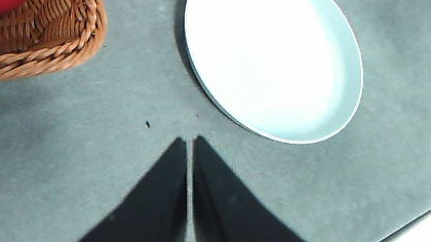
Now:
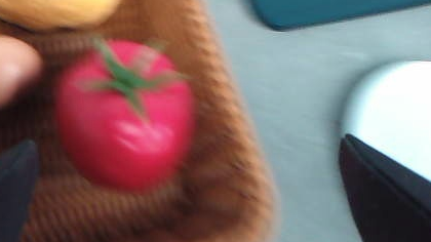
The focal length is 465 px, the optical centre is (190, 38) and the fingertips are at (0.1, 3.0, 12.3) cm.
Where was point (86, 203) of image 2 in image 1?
out of view
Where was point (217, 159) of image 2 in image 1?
out of view
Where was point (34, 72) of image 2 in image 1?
out of view
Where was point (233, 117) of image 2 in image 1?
out of view
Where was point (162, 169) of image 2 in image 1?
out of view
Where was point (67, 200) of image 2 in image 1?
out of view
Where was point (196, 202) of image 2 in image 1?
[42, 38]
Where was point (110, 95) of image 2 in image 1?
out of view
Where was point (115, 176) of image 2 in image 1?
out of view
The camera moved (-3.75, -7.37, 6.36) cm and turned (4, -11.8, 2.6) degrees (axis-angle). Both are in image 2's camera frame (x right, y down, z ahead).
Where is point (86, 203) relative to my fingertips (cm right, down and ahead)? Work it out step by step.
Same point in image 1: out of view, so can't triangulate
Depth by eye ≈ 28.0 cm
Right of the camera = (x - centre x) × depth / focal length = (86 - 190) × 28.0 / 465 = -6.3 cm
Down from the camera = (y - centre y) × depth / focal length = (203 - 38) × 28.0 / 465 = 9.9 cm
Offset = (right, down, depth) - fingertips = (-6.3, 9.9, 28.0) - (0.1, 3.0, 12.3) = (-6.4, 6.9, 15.7) cm
Is that point where the fingertips would close? no
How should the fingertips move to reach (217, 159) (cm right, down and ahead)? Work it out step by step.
Same point in image 1: out of view, so can't triangulate
Depth by eye ≈ 27.6 cm
Right of the camera = (x - centre x) × depth / focal length = (217 - 190) × 27.6 / 465 = 1.6 cm
Down from the camera = (y - centre y) × depth / focal length = (159 - 38) × 27.6 / 465 = 7.2 cm
Offset = (right, down, depth) - fingertips = (1.6, 7.2, 27.6) - (0.1, 3.0, 12.3) = (1.5, 4.2, 15.3) cm
Is that point where the fingertips would close? no
